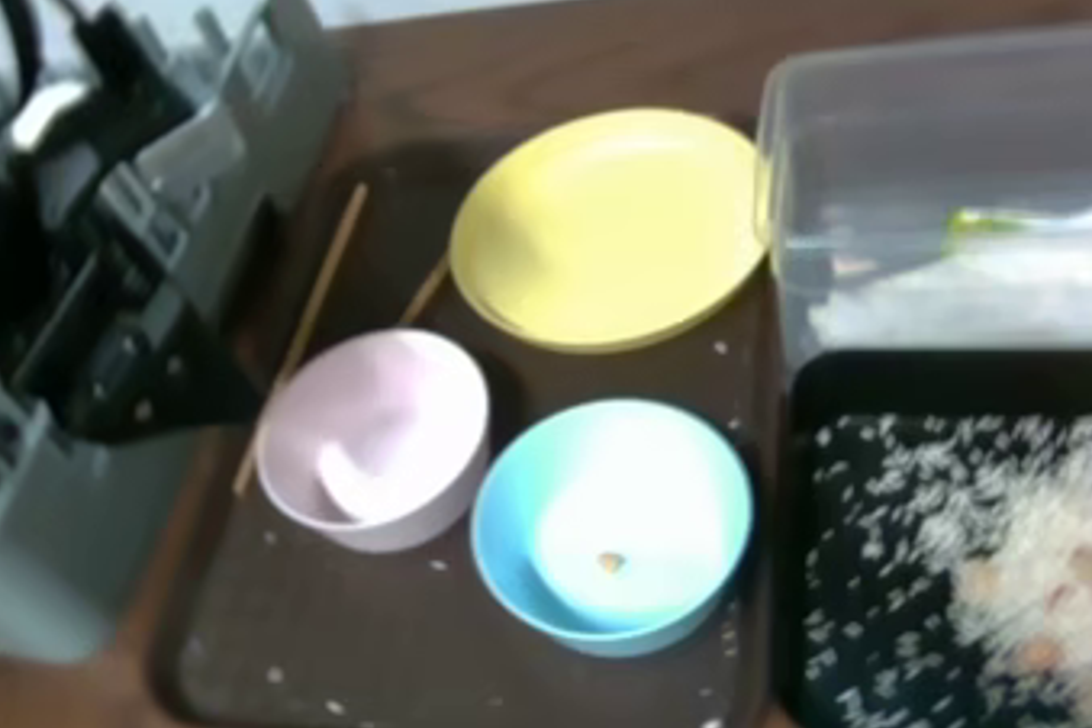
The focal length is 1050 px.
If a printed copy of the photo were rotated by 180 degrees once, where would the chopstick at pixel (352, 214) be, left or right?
Right.
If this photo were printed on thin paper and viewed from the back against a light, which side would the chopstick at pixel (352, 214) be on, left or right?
Right.
